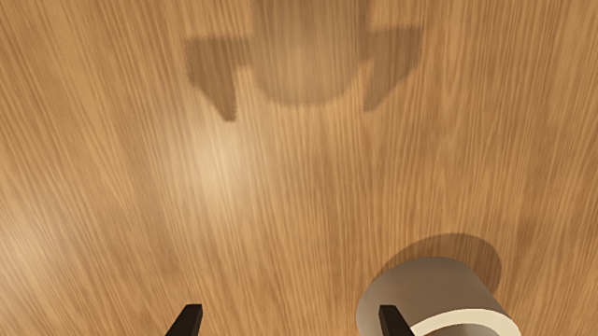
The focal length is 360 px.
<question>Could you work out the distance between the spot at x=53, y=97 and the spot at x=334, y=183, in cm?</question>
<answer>15.8 cm.</answer>
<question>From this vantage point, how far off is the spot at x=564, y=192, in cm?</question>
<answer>24.8 cm.</answer>
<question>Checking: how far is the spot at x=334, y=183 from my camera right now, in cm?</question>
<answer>22.3 cm.</answer>
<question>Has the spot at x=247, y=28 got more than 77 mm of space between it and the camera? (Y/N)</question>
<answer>Y.</answer>
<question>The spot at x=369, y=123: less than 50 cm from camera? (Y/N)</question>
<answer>Y.</answer>
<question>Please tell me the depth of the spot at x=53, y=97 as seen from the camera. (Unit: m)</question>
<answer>0.182 m.</answer>
